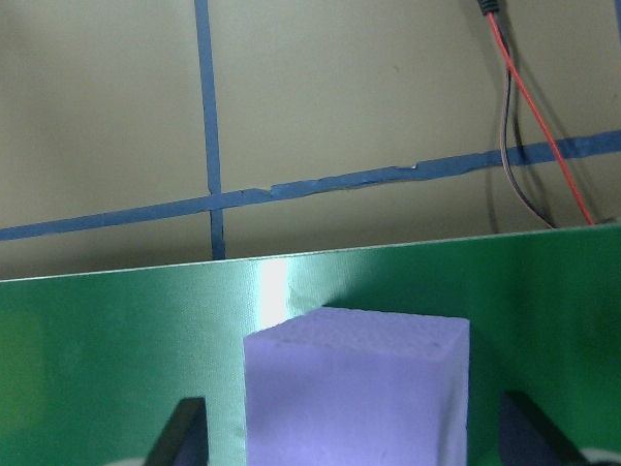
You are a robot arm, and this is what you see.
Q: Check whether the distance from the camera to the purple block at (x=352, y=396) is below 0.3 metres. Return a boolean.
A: true
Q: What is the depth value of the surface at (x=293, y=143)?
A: 0.288 metres
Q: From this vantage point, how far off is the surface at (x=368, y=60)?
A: 0.270 metres
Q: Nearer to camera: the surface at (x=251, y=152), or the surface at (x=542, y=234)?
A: the surface at (x=542, y=234)
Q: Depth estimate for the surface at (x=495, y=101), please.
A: 0.242 metres
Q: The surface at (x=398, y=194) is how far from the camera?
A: 0.261 metres
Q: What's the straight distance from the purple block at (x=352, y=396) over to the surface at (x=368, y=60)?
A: 0.197 metres
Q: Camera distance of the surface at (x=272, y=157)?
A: 0.294 metres
